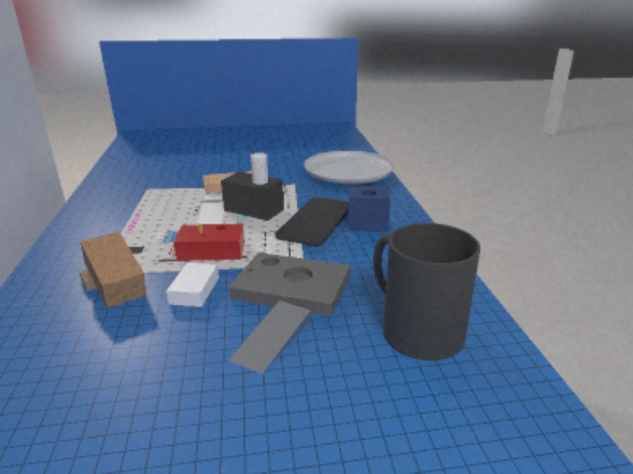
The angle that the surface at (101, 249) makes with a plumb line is 77°.
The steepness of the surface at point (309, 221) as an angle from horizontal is 0°.
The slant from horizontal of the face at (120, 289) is 78°.
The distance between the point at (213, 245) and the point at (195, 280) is 8.3 cm.
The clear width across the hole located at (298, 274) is 3.7 cm.
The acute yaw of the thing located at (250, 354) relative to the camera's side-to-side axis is 61°.
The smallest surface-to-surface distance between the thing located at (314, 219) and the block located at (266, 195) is 2.9 cm.
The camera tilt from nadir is 63°.
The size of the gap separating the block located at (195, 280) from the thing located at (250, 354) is 8.6 cm.
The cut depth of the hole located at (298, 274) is 1.0 cm.
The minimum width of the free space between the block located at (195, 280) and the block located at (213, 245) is 3.9 cm.
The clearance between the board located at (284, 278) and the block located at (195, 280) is 2.9 cm.
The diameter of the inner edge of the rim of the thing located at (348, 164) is 17.4 cm.
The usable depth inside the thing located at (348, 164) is 1.6 cm.
